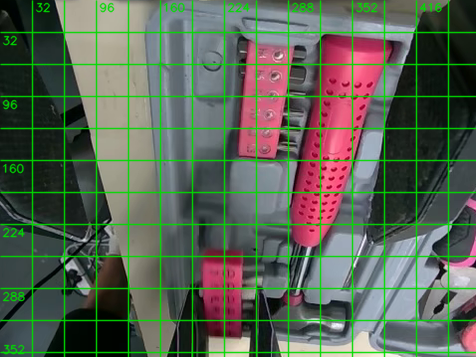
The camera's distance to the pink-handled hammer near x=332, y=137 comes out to 16cm.
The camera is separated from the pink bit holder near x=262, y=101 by 15cm.
